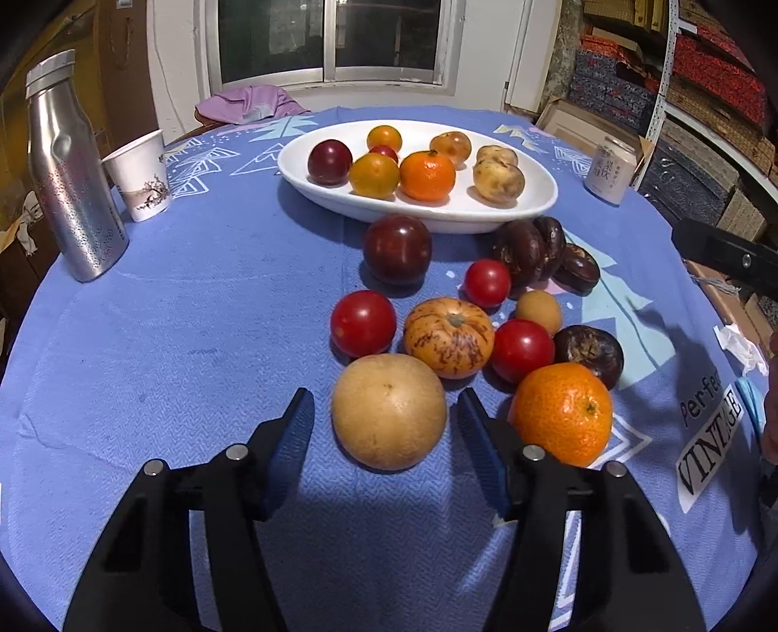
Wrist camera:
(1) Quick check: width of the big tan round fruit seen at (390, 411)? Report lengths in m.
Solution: 0.04
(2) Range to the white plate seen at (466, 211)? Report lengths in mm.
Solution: 160
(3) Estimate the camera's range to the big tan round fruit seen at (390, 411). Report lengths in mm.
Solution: 94
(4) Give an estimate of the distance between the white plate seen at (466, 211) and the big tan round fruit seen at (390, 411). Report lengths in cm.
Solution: 12
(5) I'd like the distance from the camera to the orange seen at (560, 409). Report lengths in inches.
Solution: 4
